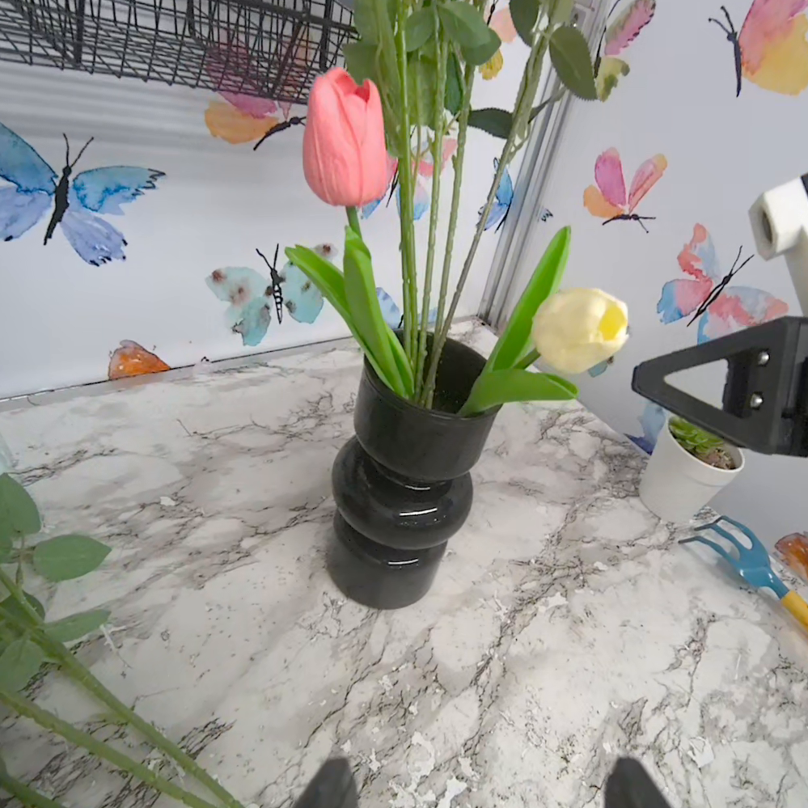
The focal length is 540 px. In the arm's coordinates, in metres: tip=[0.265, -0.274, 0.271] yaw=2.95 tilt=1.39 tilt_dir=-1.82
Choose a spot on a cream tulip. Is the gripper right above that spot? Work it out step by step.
Cream tulip: at (578, 329)
Where the gripper would land: below the image
Offset right in the image ≈ 0.040 m
Offset up in the image ≈ 0.161 m
Image right, in the arm's axes = (cos(yaw), sin(yaw)) = (cos(2.95), sin(2.95)) = (-0.982, 0.190)
Image up, in the arm's axes = (-sin(yaw), cos(yaw)) = (-0.190, -0.982)
Move = offset right · image right + offset up · image up = 0.040 · (-0.982, 0.190) + 0.161 · (-0.190, -0.982) = (-0.070, -0.151) m
Target = tip + move = (0.265, -0.274) + (-0.070, -0.151) = (0.195, -0.425) m
Length of the move = √((-0.070)² + (-0.151)²) = 0.166 m
Lined up (within 0.02 m)? 0.166 ≥ 0.02, so no
